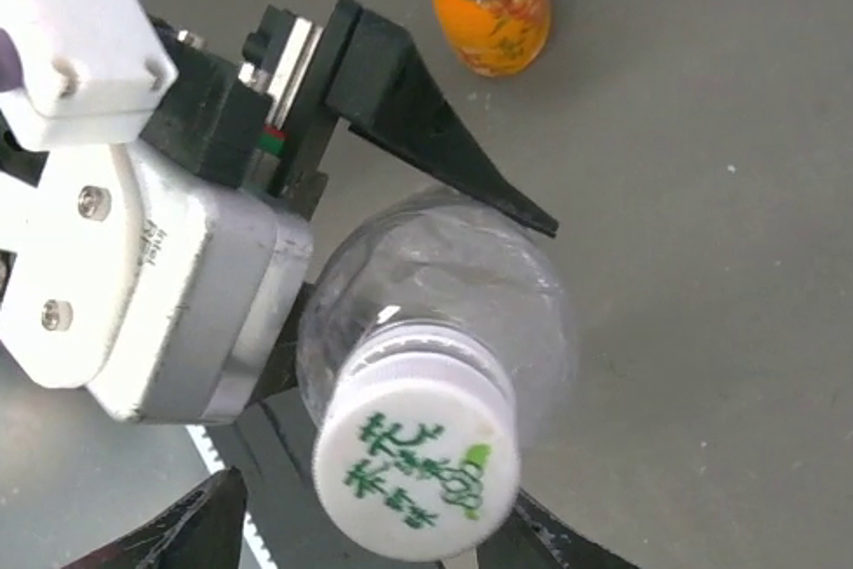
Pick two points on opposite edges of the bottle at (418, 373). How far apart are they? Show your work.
Real span ≈ 5.4 cm
Endpoints: (304, 318), (536, 430)
Span in the image = √((536 - 304)² + (430 - 318)²) = 258 px
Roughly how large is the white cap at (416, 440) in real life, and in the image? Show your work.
Real span ≈ 3.8 cm
Endpoints: (416, 324), (416, 559)
Span in the image = 559 - 324 = 235 px
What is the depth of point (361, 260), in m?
0.137
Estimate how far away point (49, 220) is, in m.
0.110
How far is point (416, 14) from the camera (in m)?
0.455
